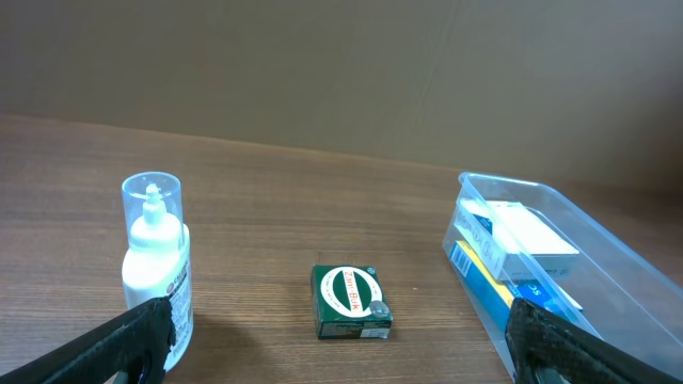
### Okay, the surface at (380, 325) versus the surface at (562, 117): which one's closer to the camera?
The surface at (380, 325)

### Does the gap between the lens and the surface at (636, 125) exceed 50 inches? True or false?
False

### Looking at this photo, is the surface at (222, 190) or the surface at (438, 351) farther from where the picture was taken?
The surface at (222, 190)

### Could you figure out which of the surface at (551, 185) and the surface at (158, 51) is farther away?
The surface at (551, 185)

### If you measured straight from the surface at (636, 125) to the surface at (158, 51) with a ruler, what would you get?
35.6 inches

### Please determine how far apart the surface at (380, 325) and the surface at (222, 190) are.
10.9 inches

